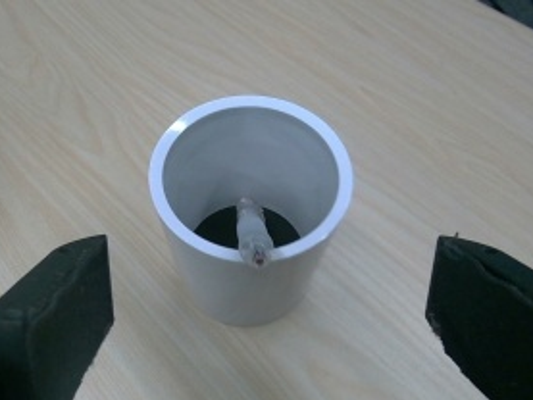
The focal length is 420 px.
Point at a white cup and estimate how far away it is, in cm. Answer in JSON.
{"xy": [251, 149], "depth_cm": 22.2}
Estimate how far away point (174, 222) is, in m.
0.166
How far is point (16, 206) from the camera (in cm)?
28.0
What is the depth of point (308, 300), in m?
0.249
